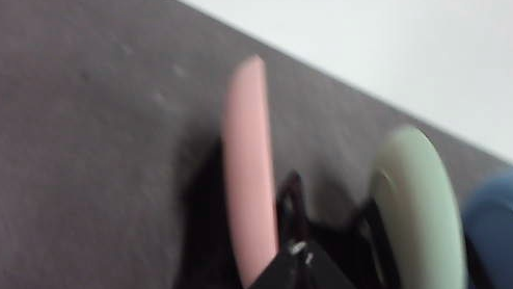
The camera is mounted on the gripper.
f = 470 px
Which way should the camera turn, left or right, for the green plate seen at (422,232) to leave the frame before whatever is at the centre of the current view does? Left.
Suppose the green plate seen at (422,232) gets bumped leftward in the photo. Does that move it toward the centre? Yes.
